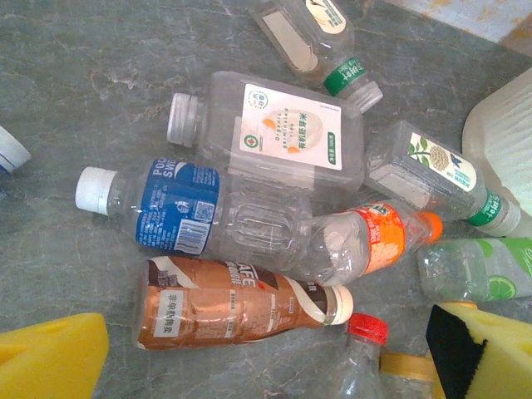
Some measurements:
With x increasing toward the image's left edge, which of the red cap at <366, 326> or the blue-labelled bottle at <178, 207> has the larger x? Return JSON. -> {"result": "the blue-labelled bottle"}
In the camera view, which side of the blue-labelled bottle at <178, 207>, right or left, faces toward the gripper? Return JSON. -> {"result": "right"}
